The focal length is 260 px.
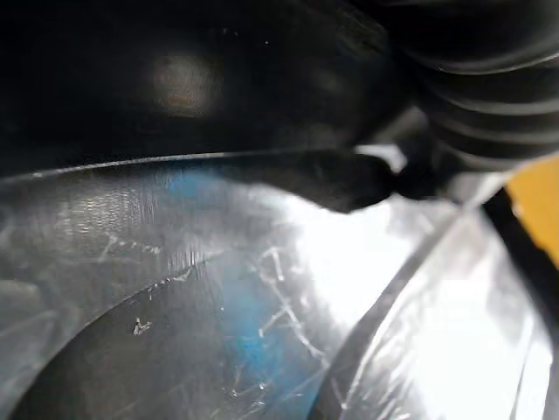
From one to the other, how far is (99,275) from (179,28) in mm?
68

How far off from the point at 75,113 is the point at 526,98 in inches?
4.23

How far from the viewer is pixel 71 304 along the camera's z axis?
72 millimetres

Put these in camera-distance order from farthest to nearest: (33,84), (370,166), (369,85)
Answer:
(370,166) → (369,85) → (33,84)

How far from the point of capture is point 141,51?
0.209 feet

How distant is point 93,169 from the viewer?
0.080 m

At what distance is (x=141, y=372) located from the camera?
0.072 m

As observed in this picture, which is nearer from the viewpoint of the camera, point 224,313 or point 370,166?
point 224,313

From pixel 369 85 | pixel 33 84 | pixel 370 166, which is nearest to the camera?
pixel 33 84

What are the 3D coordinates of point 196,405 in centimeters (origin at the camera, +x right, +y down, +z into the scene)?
(-2.5, 5.3, 7.5)

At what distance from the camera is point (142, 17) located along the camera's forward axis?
59mm

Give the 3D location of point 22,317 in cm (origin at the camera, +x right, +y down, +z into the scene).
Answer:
(-6.6, 2.5, 6.6)

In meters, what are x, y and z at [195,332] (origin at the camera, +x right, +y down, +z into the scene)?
(-0.028, 0.035, 0.081)

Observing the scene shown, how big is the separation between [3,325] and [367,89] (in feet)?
0.384

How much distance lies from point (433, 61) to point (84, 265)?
4.14 inches

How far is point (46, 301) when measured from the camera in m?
0.070

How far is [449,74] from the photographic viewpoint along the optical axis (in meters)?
0.063

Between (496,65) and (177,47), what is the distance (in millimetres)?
71

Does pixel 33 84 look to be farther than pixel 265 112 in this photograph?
No

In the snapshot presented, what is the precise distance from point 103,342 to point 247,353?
0.133 feet

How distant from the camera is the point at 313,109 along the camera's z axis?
0.088 metres

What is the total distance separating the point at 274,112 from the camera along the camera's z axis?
3.36 inches
